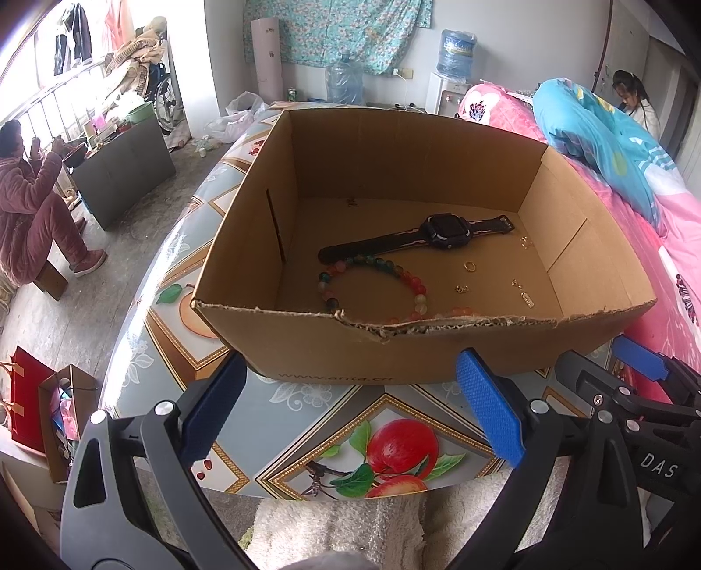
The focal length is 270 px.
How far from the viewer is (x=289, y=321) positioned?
97 millimetres

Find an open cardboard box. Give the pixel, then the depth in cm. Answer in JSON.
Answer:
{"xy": [307, 351], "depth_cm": 12.5}

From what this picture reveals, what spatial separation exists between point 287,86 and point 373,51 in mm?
733

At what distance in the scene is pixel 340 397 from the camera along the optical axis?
183mm

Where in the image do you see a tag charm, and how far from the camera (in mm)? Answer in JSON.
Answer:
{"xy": [524, 293], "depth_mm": 237}

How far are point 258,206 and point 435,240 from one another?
0.172m

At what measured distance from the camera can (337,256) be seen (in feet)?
0.823

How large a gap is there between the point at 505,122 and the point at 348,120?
0.590 metres

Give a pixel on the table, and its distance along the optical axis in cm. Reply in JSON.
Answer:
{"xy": [280, 420], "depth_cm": 17.0}

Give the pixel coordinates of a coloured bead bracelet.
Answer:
(385, 266)

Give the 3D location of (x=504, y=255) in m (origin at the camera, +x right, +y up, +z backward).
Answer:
(0.170, 0.026, -0.267)

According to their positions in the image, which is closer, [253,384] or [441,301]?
[253,384]

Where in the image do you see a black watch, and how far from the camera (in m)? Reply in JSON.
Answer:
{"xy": [443, 229], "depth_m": 0.262}

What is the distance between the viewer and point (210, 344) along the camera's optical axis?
0.652 ft

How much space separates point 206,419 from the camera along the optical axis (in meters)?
0.066

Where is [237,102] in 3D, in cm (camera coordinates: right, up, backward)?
(-77.0, 117.5, -139.4)

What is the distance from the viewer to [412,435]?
0.165 metres

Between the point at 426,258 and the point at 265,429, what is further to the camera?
the point at 426,258

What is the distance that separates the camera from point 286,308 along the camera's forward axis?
0.727 ft

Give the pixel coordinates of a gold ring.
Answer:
(468, 265)

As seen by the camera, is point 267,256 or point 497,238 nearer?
point 267,256

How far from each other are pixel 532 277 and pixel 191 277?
36.2 cm

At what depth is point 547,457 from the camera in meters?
0.041
